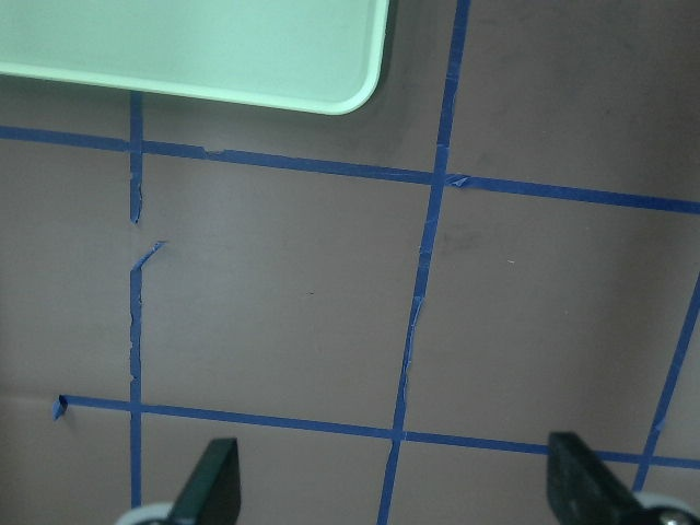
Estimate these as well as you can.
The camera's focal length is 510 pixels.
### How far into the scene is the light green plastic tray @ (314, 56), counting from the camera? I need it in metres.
0.384 metres.

